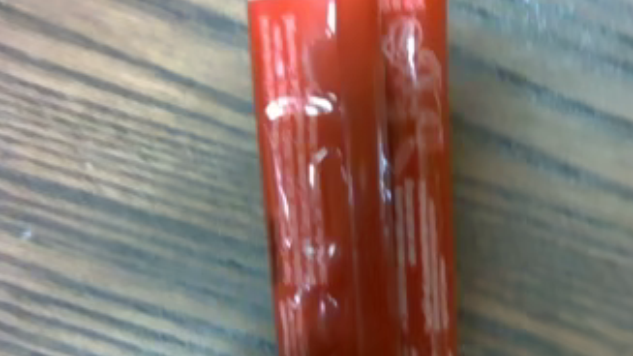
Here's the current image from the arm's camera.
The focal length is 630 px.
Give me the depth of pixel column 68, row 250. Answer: 11.3 centimeters.
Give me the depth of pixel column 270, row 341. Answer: 10.8 centimeters.
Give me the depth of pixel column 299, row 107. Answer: 8.8 centimeters.
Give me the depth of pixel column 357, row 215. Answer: 8.9 centimeters.
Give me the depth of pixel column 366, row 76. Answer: 8.9 centimeters.
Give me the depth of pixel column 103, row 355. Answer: 11.3 centimeters.
